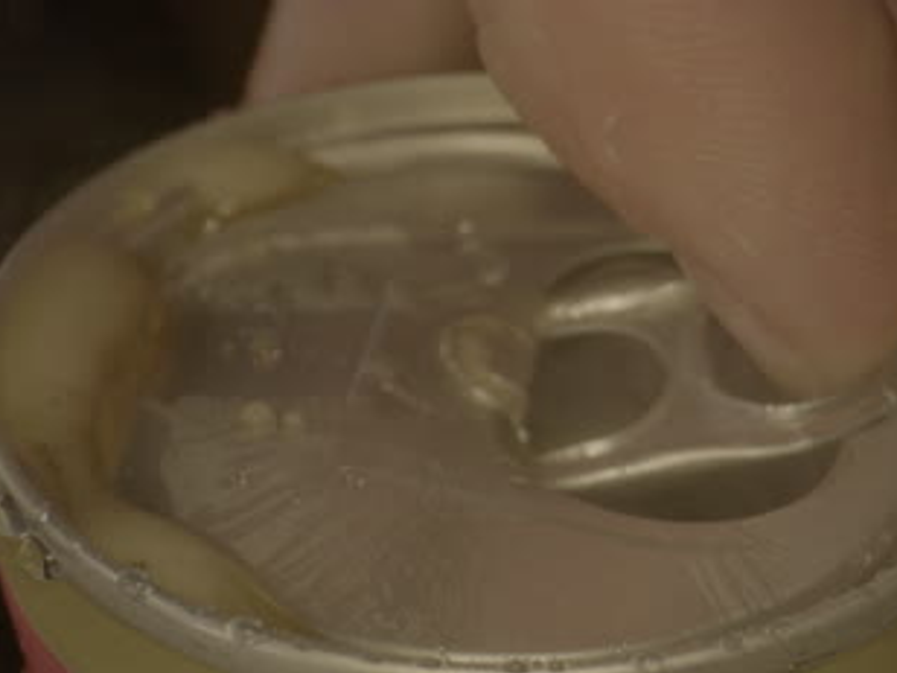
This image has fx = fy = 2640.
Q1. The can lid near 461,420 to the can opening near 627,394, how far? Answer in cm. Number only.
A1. 1.1

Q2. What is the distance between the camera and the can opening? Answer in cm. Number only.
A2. 13.9

